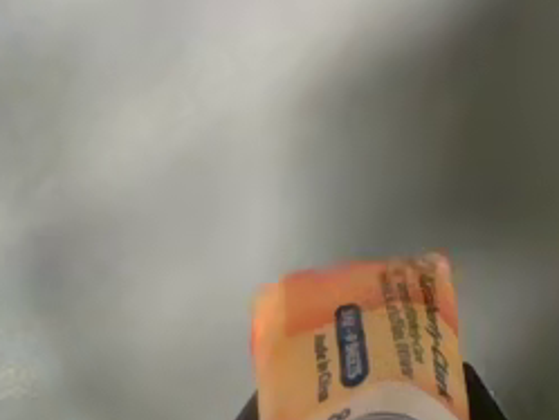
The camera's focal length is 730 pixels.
> Give me the range from the camera to the spot at (81,176). Answer in a sentence.
The range from the camera to the spot at (81,176) is 15.5 centimeters.
> depth from camera for the spot at (234,39)
Answer in a sentence.
Along the camera's viewing axis, the spot at (234,39) is 14.7 centimeters out.
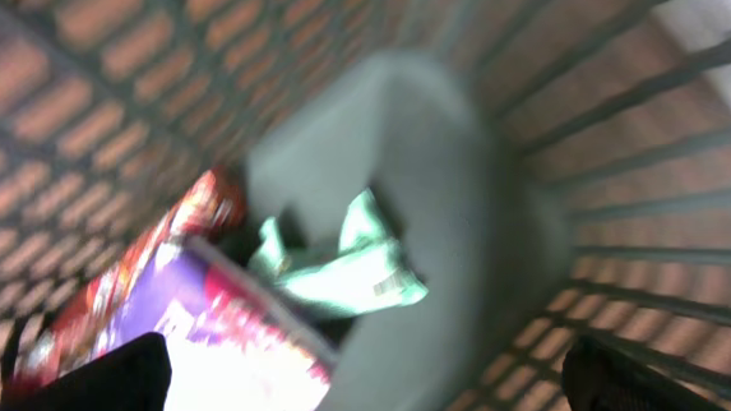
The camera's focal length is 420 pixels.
> Give me the range from the camera to the spot at (130,309). Answer in a sentence.
The range from the camera to the spot at (130,309) is 23.0 centimeters.
> depth from camera for the spot at (281,197)
Answer in a sentence.
Along the camera's viewing axis, the spot at (281,197) is 30.3 centimeters out.
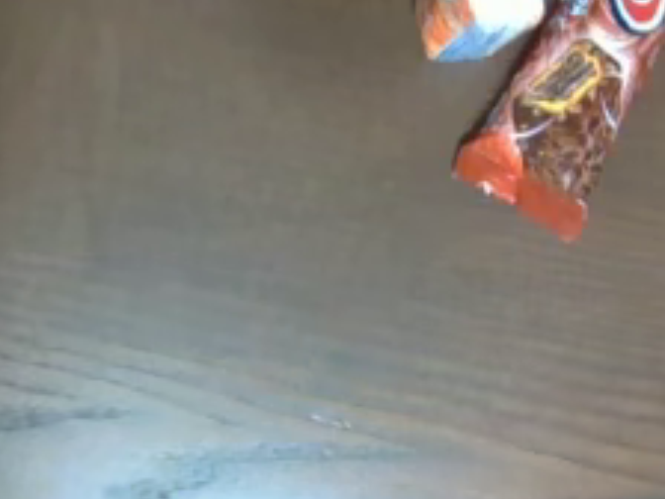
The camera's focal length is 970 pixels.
> Give me the range from the camera to the spot at (10,310). Answer in a sentence.
The range from the camera to the spot at (10,310) is 35.7 centimeters.
> depth from camera for the spot at (500,10)
Answer in a sentence.
Along the camera's viewing axis, the spot at (500,10) is 29.4 centimeters out.
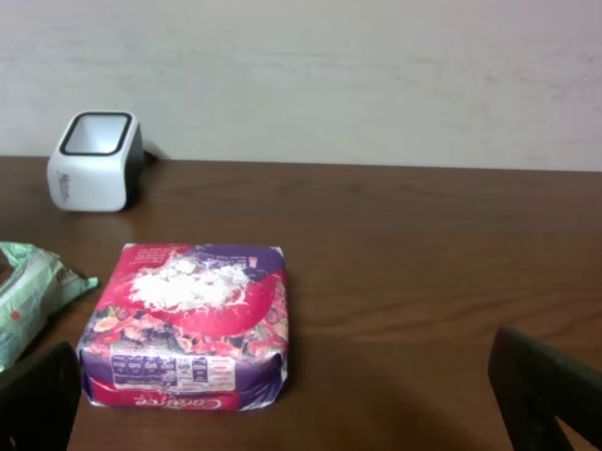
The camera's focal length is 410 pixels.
> Give me the range from the camera to the spot at (418,183). Answer in a sentence.
The range from the camera to the spot at (418,183) is 57.8 centimeters.
> depth from camera for the spot at (437,182)
Answer in a sentence.
Along the camera's viewing axis, the spot at (437,182) is 58.5 centimeters out.
